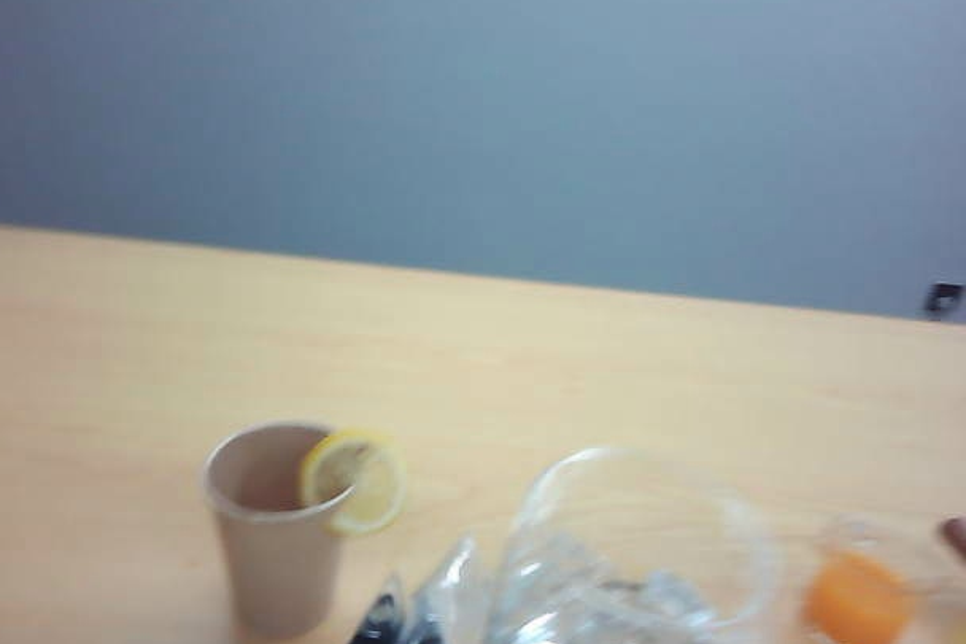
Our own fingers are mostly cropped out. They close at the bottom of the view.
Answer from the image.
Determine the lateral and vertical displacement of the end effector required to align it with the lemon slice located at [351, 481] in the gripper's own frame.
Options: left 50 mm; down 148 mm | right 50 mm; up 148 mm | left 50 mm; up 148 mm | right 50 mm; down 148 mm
left 50 mm; down 148 mm
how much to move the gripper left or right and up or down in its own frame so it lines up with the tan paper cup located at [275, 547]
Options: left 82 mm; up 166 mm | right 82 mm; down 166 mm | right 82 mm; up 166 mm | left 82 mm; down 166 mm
left 82 mm; down 166 mm
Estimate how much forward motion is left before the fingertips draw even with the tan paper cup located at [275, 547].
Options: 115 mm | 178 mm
178 mm
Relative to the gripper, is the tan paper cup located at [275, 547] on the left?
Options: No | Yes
Yes
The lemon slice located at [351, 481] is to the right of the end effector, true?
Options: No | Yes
No
